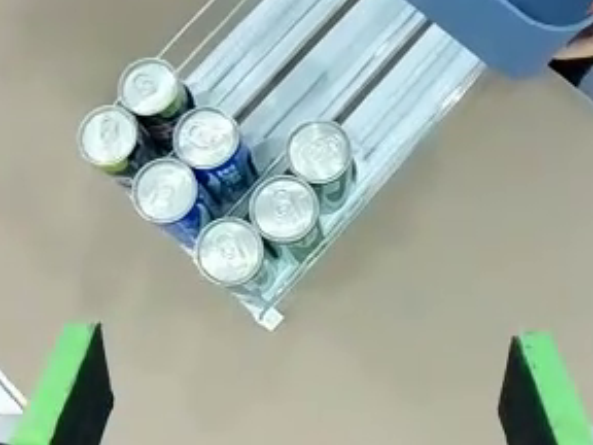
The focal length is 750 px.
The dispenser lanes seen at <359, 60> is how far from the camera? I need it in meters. about 0.721 m
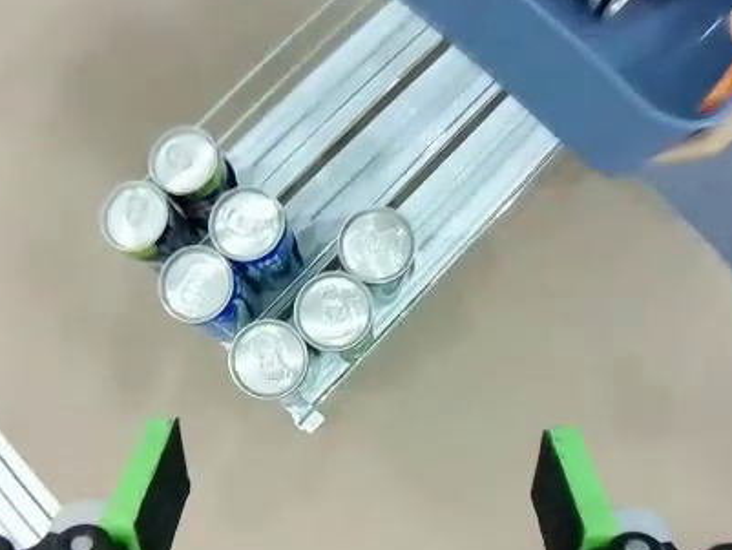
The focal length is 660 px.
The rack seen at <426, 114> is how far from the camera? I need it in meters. about 0.595 m
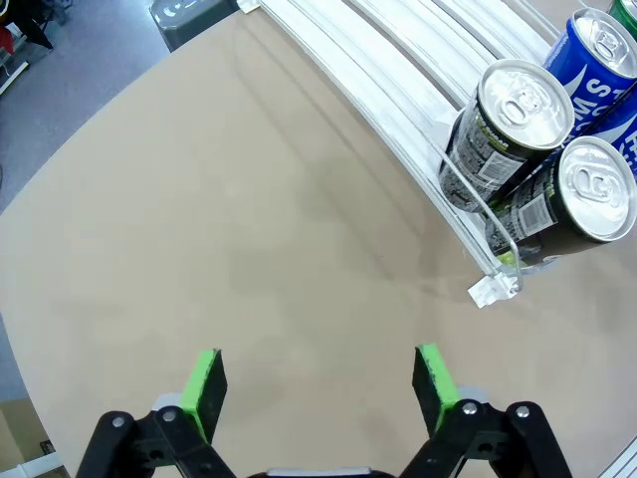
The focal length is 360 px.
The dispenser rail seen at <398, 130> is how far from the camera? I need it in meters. about 0.273 m
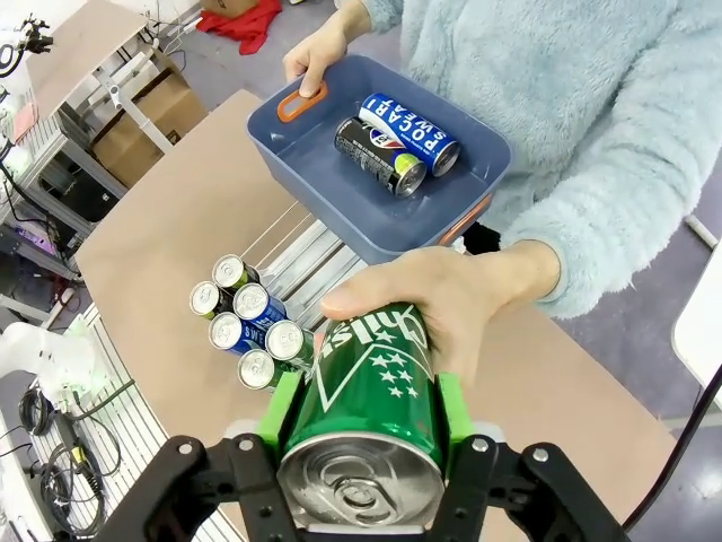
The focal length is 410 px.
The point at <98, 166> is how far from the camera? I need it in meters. about 1.575 m
